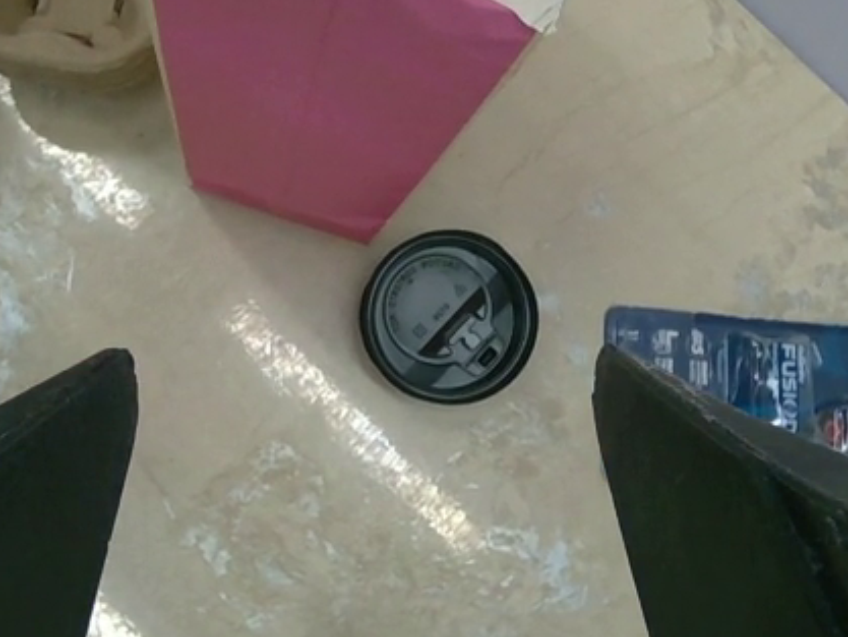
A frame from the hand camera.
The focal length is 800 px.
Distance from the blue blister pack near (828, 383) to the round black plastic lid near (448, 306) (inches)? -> 9.7 inches
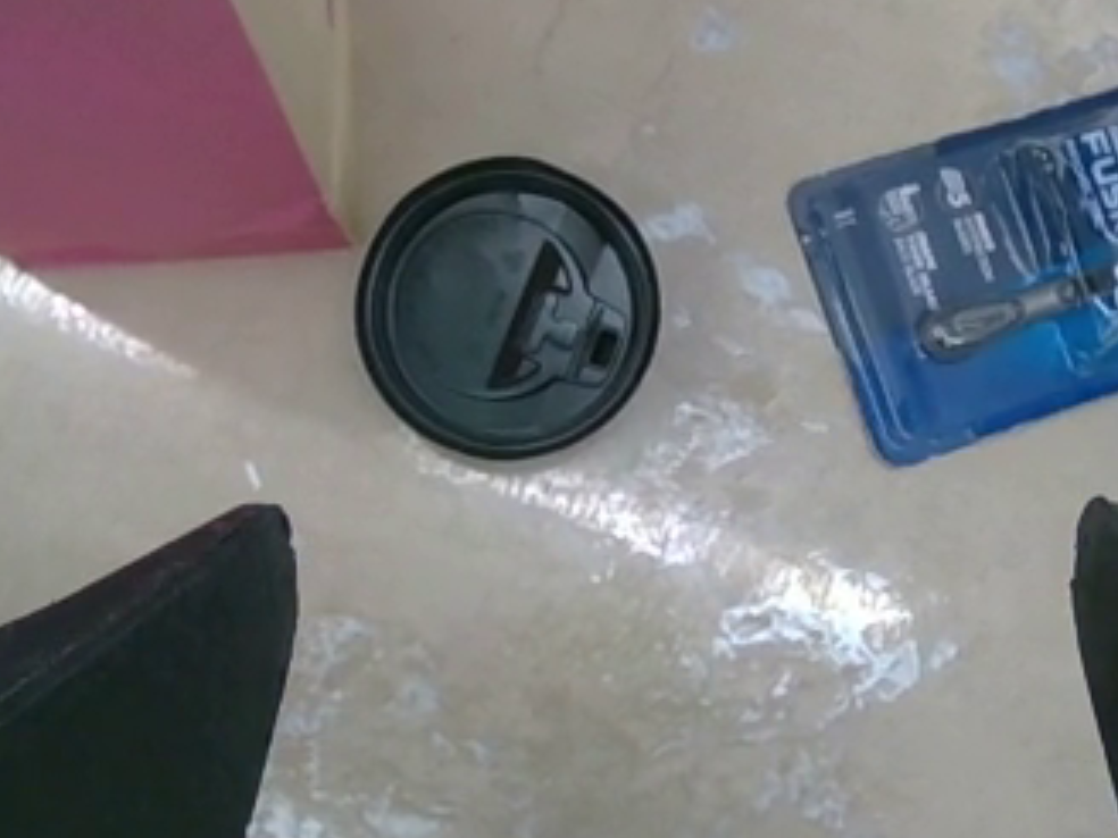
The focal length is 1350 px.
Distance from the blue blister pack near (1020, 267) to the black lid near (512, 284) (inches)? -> 6.9 inches
